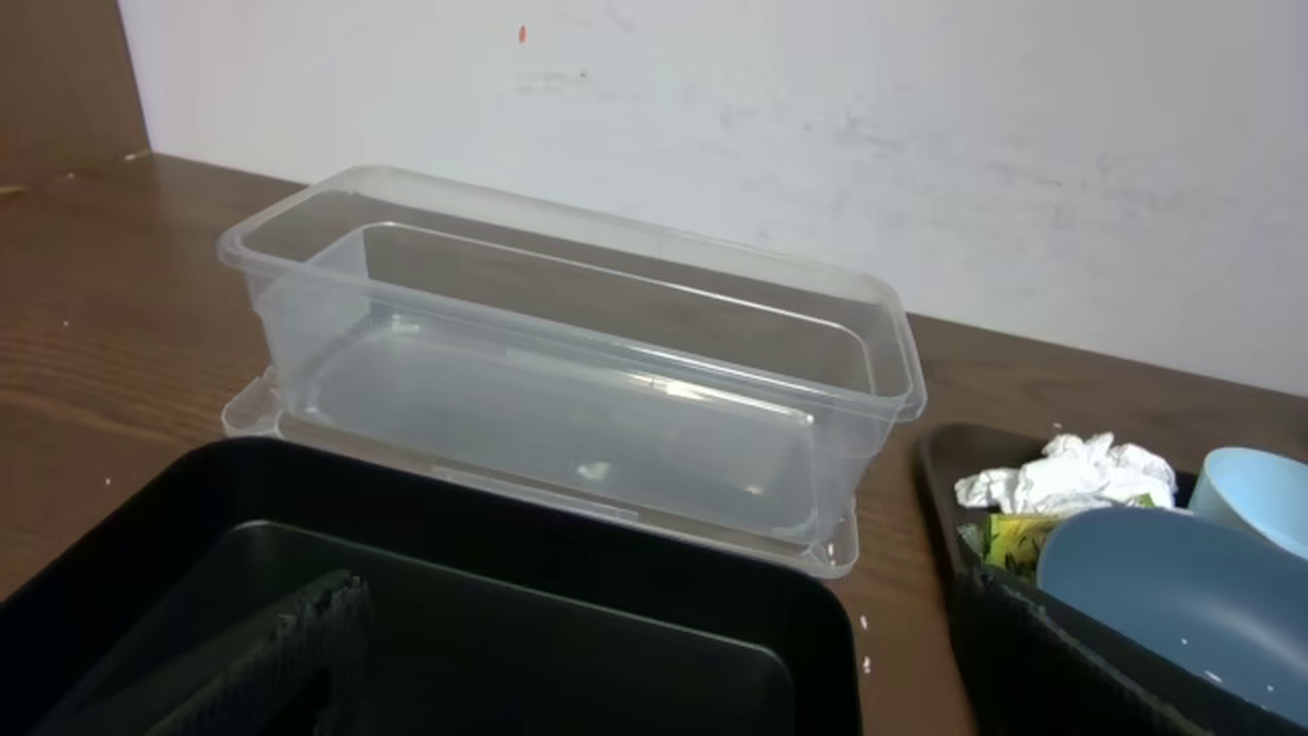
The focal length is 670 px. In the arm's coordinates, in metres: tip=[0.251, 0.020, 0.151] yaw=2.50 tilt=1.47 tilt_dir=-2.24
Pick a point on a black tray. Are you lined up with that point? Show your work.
Black tray: at (569, 624)
Going straight down, the gripper lands: below the picture
Error right in the picture: about -0.004 m
Error up in the picture: about 0.116 m
Picture right, in the arm's axes = (cos(yaw), sin(yaw)) = (cos(2.50), sin(2.50)) = (-0.801, 0.598)
Picture up, in the arm's axes = (-sin(yaw), cos(yaw)) = (-0.598, -0.801)
Move = error right * picture right + error up * picture up = -0.004 * (-0.801, 0.598) + 0.116 * (-0.598, -0.801) = (-0.066, -0.095) m
Goal = tip + move = (0.251, 0.020) + (-0.066, -0.095) = (0.185, -0.075) m
Length of the move = sqrt((-0.066)^2 + (-0.095)^2) = 0.116 m
Lined up (within 0.02 m)? 0.116 >= 0.02, so no
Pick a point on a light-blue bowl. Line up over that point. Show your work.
Light-blue bowl: at (1182, 581)
Going straight down, the gripper lands: below the picture
Error right in the picture: about 0.289 m
Error up in the picture: about 0.155 m
Picture right, in the arm's axes = (cos(yaw), sin(yaw)) = (cos(2.50), sin(2.50)) = (-0.801, 0.598)
Picture up, in the arm's axes = (-sin(yaw), cos(yaw)) = (-0.598, -0.801)
Move = error right * picture right + error up * picture up = 0.289 * (-0.801, 0.598) + 0.155 * (-0.598, -0.801) = (-0.324, 0.049) m
Goal = tip + move = (0.251, 0.020) + (-0.324, 0.049) = (-0.073, 0.069) m
Length of the move = sqrt((-0.324)^2 + 0.049^2) = 0.328 m
Lined up before the move (within 0.02 m)? 0.328 >= 0.02, so no
